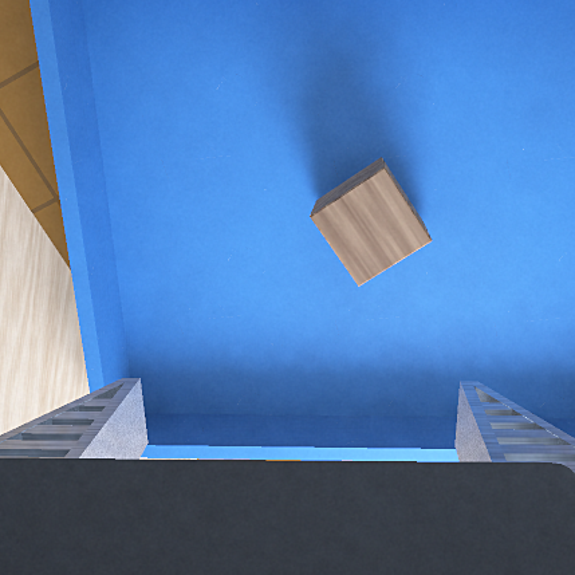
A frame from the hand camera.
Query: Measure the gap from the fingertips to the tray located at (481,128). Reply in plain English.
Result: That's about 17.7cm.
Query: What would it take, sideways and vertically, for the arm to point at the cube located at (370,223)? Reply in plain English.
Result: Move the gripper 1.9cm to the right and 1.2cm up.
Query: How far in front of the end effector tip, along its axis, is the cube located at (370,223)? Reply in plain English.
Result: It's 11.8cm.
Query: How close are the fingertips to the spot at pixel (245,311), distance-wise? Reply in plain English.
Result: The fingertips are 16.7cm from the spot at pixel (245,311).
